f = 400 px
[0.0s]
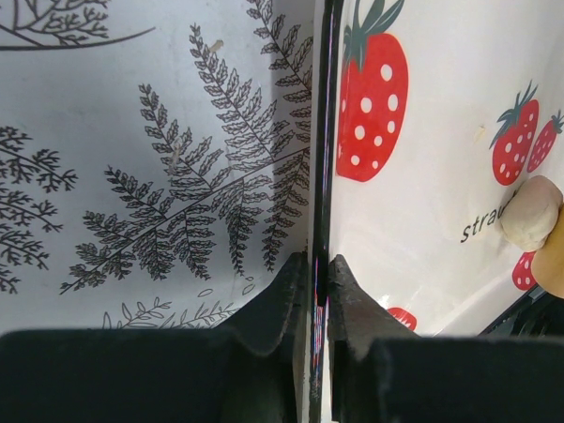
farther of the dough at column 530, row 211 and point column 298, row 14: the dough at column 530, row 211
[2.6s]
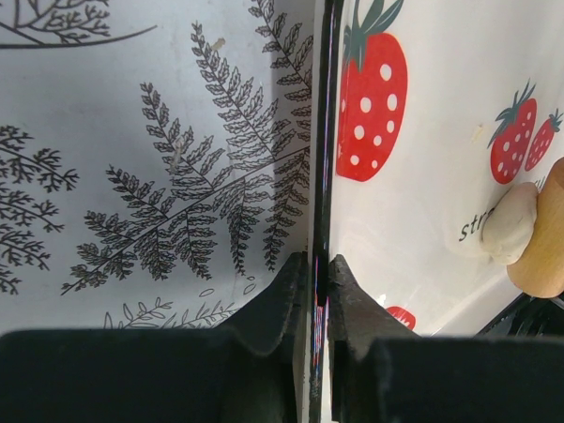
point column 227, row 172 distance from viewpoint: 4.6 inches
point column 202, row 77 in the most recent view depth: 4.0 inches
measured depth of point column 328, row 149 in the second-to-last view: 5.0 inches
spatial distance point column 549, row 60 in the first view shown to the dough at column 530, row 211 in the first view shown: 3.5 inches
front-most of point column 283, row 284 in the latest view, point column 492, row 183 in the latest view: point column 283, row 284 in the latest view
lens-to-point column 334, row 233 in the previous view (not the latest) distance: 5.9 inches
